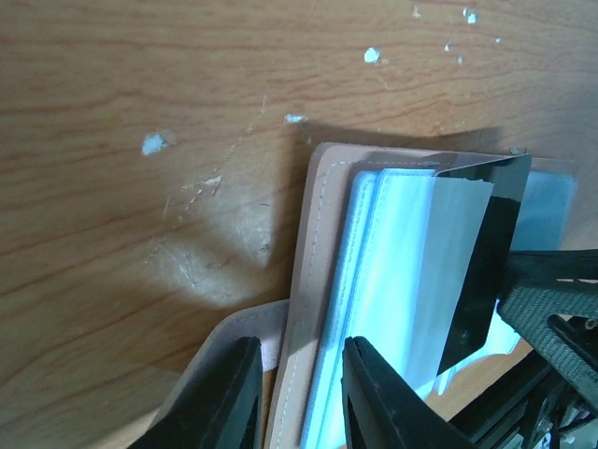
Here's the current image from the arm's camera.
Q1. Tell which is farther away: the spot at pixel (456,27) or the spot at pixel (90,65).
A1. the spot at pixel (456,27)

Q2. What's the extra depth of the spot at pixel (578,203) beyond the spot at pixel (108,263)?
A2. roughly 13.8 cm

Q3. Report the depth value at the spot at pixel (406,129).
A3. roughly 10.7 cm

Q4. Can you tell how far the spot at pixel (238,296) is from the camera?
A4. roughly 9.2 cm

